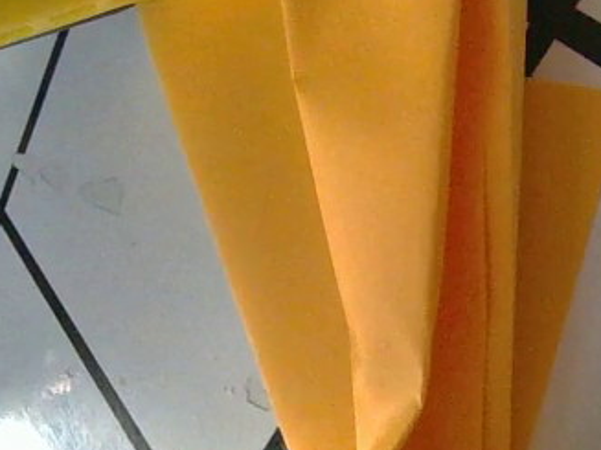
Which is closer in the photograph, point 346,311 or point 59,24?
point 346,311

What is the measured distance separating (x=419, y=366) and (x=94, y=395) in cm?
8.8

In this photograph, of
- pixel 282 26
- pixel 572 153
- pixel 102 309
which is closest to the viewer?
pixel 572 153

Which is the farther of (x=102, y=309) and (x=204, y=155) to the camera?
(x=102, y=309)

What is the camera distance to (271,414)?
114 millimetres

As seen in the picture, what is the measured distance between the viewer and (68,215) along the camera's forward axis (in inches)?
6.21

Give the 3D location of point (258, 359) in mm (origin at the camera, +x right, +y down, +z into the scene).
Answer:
(-6, 21, 113)

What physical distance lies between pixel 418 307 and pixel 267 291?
0.112 ft

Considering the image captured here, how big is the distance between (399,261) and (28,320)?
11.3 centimetres

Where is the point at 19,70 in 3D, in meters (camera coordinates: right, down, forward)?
(-0.066, -0.036, 0.175)

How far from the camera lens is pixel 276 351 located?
0.359ft

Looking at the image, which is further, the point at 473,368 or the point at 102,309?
the point at 102,309

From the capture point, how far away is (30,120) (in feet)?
0.559

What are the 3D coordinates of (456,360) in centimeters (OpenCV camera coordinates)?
(1.8, 1.6, 8.4)

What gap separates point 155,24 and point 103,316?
5.8 cm

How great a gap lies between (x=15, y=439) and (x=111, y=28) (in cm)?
9.6

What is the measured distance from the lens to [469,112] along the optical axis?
81 mm

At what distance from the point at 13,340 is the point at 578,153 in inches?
5.49

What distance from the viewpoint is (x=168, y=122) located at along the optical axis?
13.5cm

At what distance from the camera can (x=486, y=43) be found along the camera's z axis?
80mm

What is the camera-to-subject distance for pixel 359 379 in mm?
90

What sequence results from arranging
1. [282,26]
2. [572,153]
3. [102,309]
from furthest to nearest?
[102,309], [282,26], [572,153]

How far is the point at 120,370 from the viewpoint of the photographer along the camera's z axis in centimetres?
14.2
